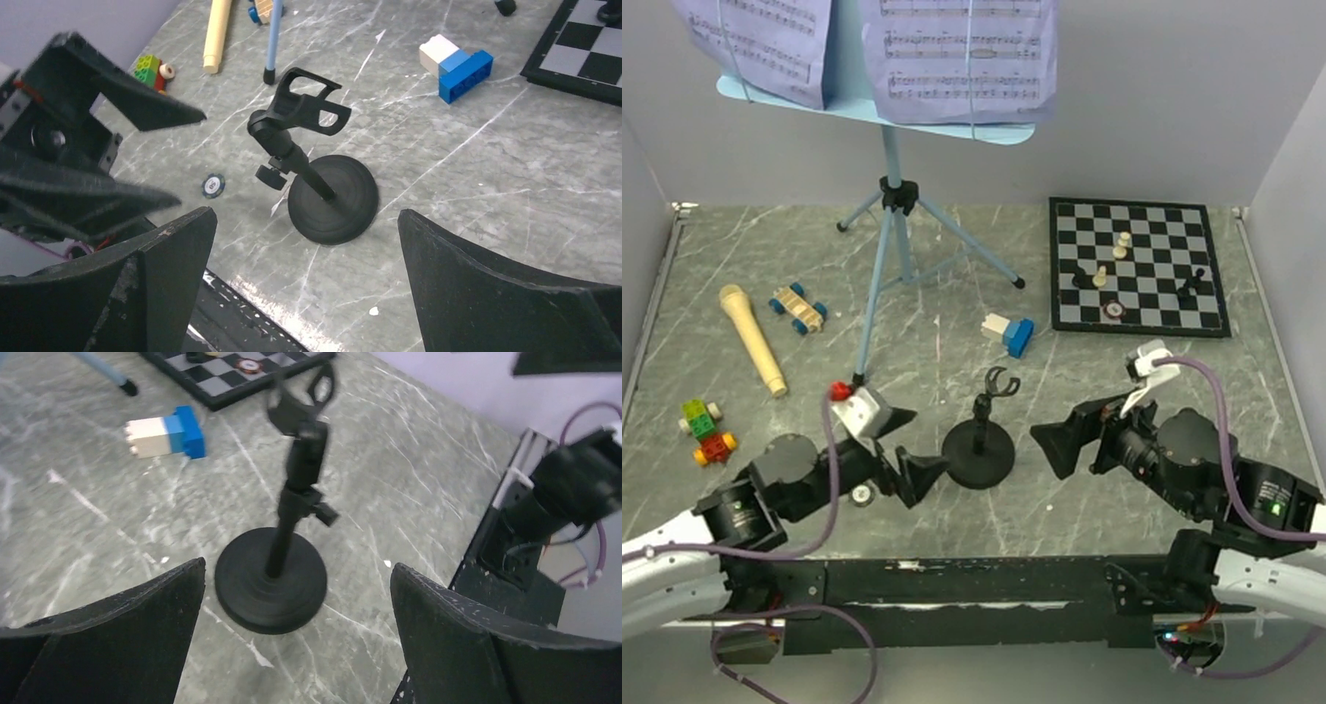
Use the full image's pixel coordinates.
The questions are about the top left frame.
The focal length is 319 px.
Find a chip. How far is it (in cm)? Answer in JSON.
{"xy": [213, 185], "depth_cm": 47.4}
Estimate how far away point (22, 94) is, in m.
0.23
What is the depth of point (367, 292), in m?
0.35
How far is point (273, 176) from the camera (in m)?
0.27
